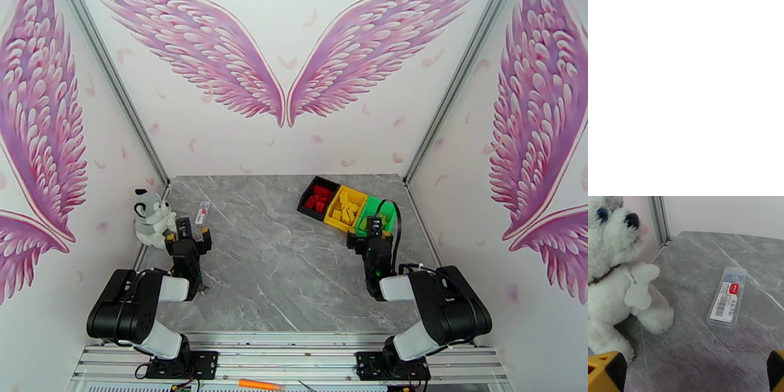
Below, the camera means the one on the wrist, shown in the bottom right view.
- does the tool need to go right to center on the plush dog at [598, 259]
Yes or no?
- no
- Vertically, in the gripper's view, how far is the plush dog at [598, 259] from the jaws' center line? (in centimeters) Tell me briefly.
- Should be 4.3 cm up.
